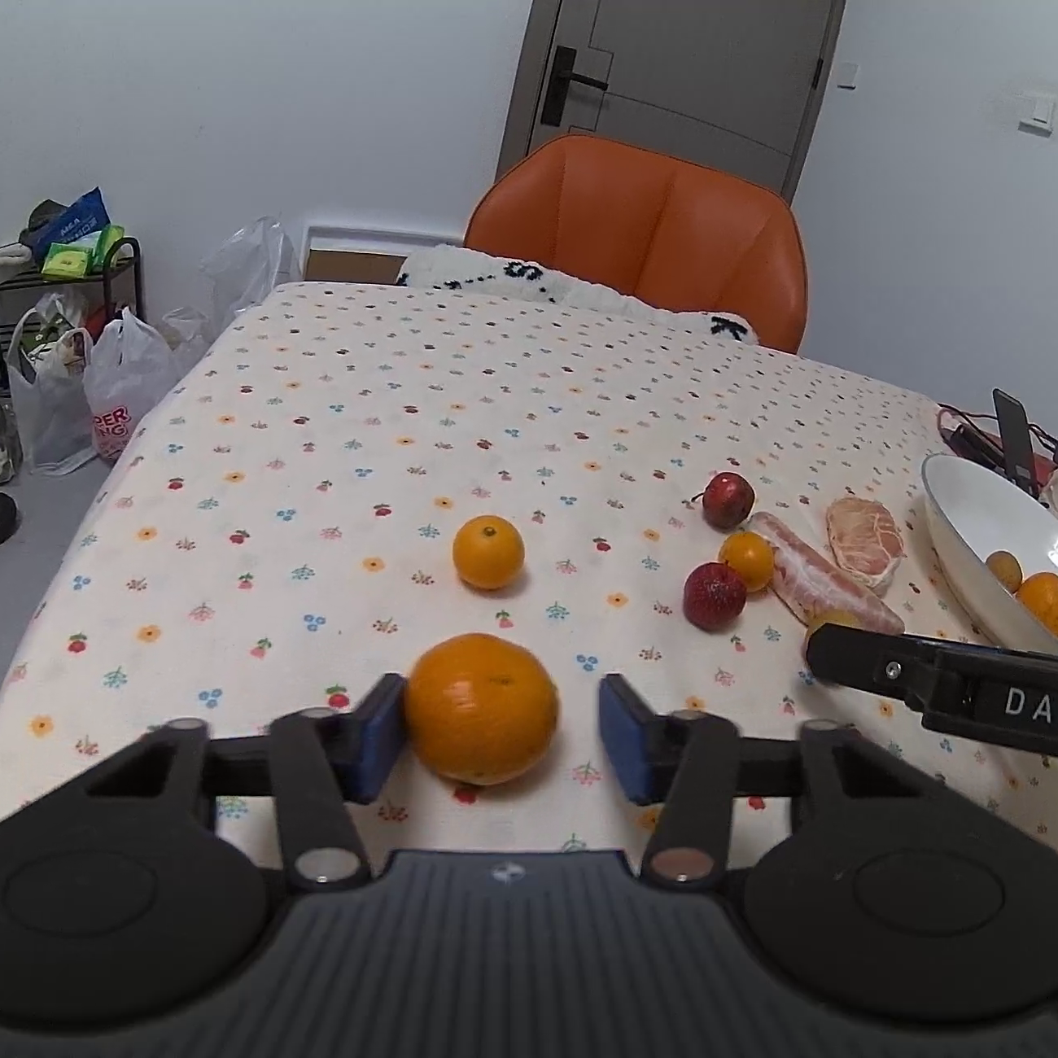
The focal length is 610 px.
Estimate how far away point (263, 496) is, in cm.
23.3
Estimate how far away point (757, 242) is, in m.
0.711
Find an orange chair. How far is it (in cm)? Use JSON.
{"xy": [641, 237], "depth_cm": 78.7}
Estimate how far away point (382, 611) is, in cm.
19.9
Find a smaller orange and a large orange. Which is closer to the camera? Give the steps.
Smaller orange: at (487, 552), depth ≈ 20.5 cm
Large orange: at (481, 708), depth ≈ 13.8 cm
Comparison: 13.8 < 20.5
Answer: large orange
